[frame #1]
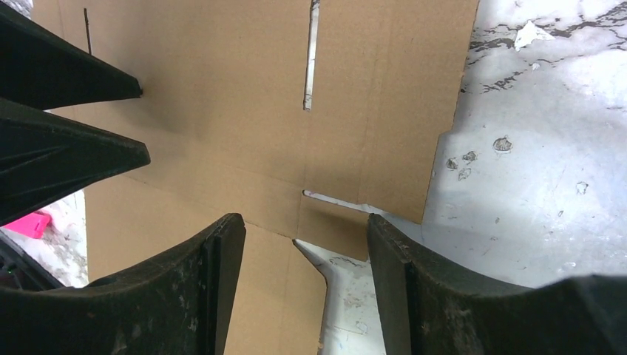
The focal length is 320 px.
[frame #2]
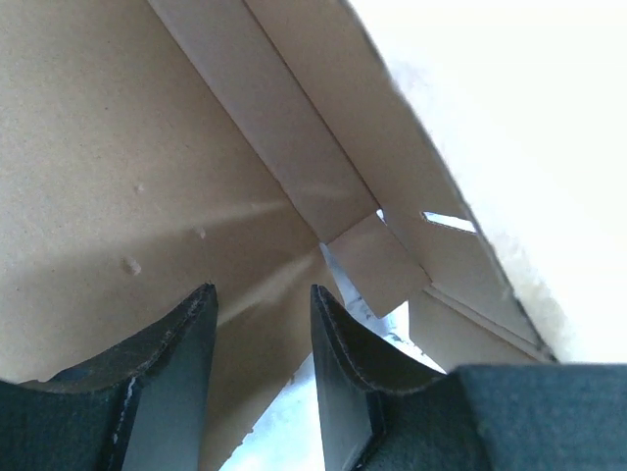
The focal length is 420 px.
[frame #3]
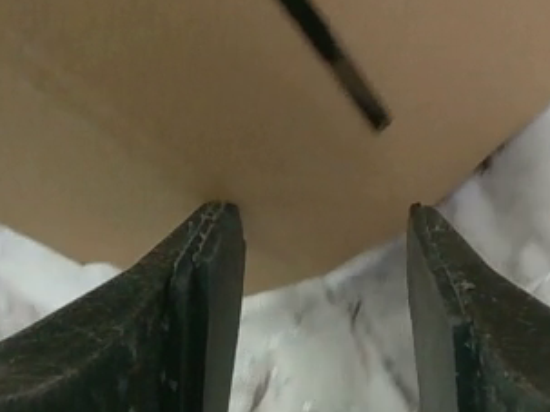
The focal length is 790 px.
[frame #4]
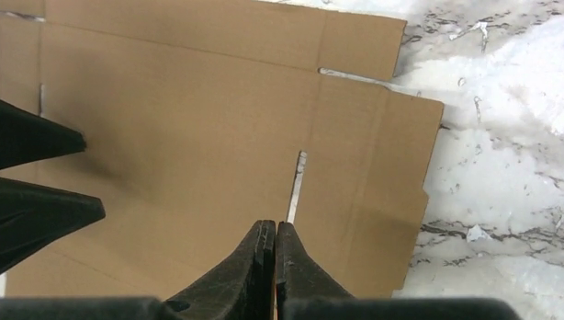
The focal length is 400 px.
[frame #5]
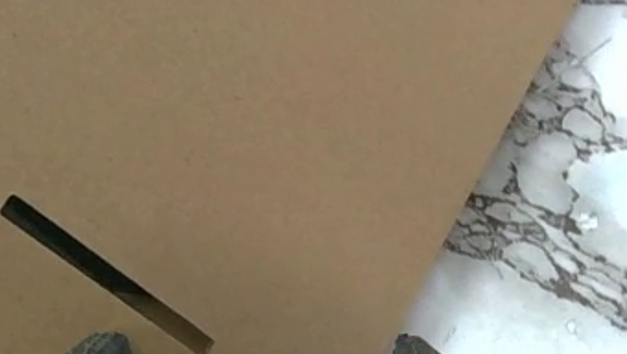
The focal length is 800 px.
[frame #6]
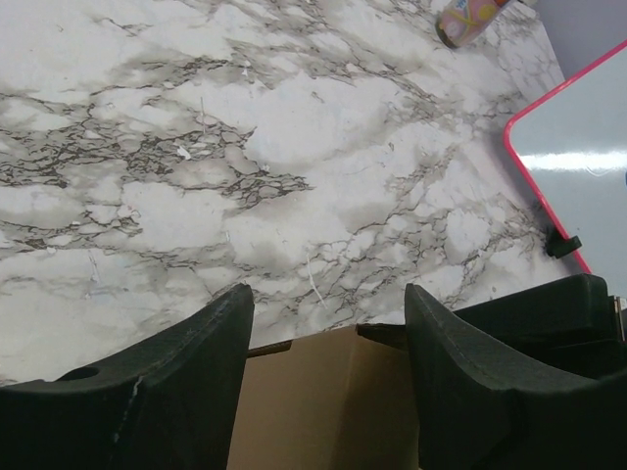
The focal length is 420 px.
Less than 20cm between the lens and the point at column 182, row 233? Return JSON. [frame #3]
{"answer": true}
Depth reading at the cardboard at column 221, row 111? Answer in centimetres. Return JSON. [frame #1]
{"answer_cm": 18.5}
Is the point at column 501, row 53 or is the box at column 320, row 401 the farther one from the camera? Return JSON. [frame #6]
{"answer": "point at column 501, row 53"}
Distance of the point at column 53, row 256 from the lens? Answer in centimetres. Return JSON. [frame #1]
{"answer_cm": 37.9}
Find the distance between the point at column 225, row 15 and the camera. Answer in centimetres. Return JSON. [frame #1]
{"answer_cm": 16.9}
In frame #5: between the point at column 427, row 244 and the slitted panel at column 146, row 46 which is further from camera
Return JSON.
{"answer": "point at column 427, row 244"}
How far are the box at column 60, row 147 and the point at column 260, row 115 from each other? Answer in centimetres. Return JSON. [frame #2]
{"answer_cm": 7.6}
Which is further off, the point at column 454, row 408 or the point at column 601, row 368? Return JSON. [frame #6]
{"answer": "point at column 601, row 368"}
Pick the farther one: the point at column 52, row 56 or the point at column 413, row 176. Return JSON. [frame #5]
{"answer": "point at column 413, row 176"}
